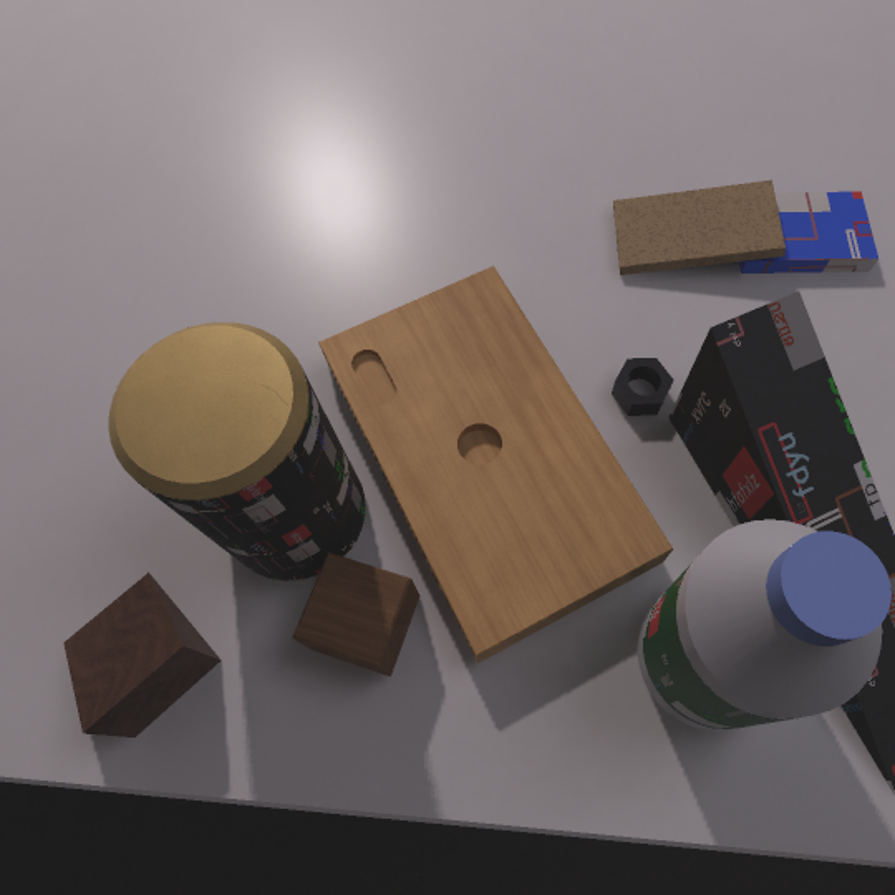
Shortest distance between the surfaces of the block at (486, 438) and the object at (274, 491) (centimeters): 1.1
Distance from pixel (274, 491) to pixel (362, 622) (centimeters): 7.7
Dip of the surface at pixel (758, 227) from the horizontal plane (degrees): 10
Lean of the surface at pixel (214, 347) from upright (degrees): 90
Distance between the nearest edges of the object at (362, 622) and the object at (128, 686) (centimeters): 4.0
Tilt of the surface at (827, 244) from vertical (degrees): 90
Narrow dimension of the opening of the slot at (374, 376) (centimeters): 1.4
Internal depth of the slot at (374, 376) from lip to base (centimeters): 0.4
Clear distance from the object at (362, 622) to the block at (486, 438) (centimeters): 1.0
